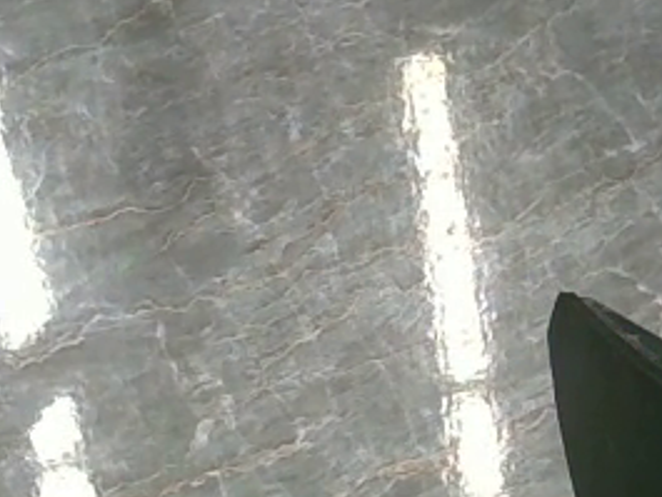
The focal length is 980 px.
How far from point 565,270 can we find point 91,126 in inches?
6.19

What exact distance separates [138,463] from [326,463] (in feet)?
0.199

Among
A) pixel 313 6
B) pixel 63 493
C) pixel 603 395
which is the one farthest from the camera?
pixel 63 493

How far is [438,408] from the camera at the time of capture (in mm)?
326

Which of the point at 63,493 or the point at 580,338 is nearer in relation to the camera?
the point at 580,338

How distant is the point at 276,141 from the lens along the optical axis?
0.978ft

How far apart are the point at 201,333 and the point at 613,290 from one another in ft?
0.442

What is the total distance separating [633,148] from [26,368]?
8.02 inches

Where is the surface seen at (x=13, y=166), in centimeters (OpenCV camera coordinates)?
(-9.5, -2.5, 28.8)

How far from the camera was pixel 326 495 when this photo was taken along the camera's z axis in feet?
1.073

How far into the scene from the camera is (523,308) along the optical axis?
1.058ft

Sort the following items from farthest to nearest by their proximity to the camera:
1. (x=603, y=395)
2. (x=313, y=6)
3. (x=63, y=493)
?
(x=63, y=493) > (x=313, y=6) > (x=603, y=395)

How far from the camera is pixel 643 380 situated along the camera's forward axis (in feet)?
0.375

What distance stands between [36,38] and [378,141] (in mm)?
107

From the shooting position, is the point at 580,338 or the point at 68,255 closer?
the point at 580,338

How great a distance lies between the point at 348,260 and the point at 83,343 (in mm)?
87

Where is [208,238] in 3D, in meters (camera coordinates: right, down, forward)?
(-0.038, -0.003, 0.302)

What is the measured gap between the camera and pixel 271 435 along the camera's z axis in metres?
0.320

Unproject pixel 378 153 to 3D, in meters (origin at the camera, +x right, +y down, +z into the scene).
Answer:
(0.014, -0.030, 0.304)

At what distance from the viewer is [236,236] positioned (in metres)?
0.303

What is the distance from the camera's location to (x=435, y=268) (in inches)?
12.41

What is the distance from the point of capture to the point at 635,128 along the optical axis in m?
0.315

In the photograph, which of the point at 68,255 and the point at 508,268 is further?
the point at 508,268
